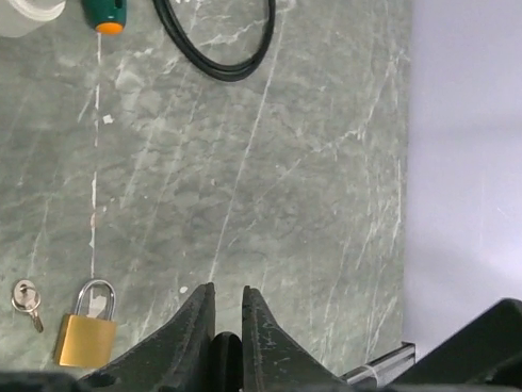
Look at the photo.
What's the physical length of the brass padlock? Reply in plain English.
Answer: End to end, the brass padlock spans about 5.8 centimetres.
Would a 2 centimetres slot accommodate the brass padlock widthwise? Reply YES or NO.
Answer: NO.
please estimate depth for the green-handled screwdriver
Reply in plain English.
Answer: The green-handled screwdriver sits 27.9 centimetres from the camera.
